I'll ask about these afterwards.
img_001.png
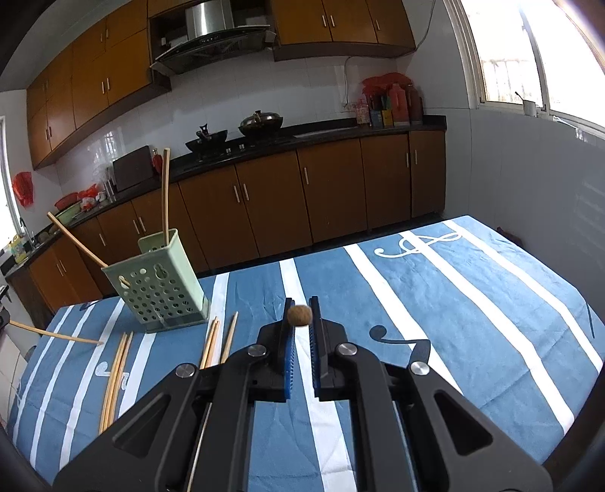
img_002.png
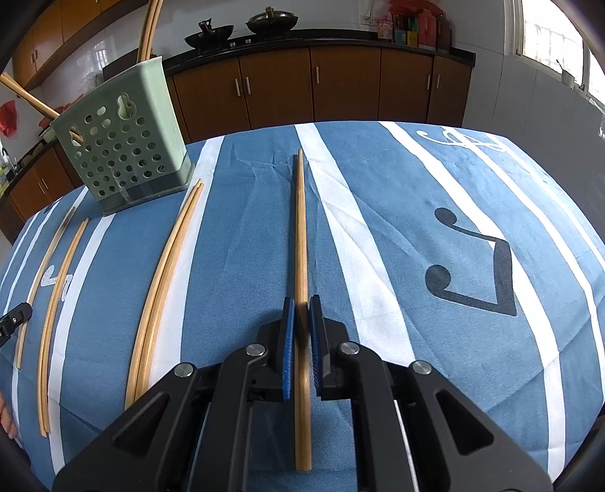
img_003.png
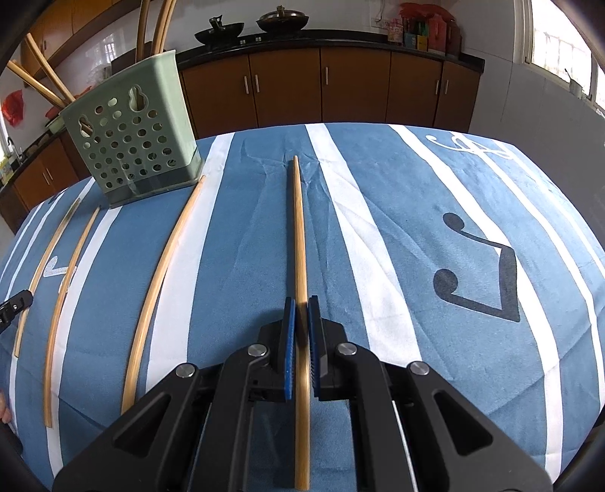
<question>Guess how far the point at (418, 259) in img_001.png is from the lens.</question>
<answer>39.7cm</answer>
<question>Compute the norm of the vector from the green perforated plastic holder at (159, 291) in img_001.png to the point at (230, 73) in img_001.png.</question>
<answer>193.1cm</answer>
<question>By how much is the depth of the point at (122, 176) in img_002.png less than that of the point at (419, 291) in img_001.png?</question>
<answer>13.8cm</answer>
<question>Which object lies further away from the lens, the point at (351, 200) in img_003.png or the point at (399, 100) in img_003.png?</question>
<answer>the point at (399, 100) in img_003.png</answer>
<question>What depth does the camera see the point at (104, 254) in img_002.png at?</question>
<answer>17.2cm</answer>
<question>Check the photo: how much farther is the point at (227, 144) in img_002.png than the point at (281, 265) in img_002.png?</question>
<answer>13.5cm</answer>
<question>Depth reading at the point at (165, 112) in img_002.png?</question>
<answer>17.2cm</answer>
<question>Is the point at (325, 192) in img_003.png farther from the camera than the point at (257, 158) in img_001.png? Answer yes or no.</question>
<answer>no</answer>
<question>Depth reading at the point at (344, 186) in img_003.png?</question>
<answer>20.8cm</answer>
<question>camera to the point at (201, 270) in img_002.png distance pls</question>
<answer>15.5cm</answer>
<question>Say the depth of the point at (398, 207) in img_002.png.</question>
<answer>18.7cm</answer>
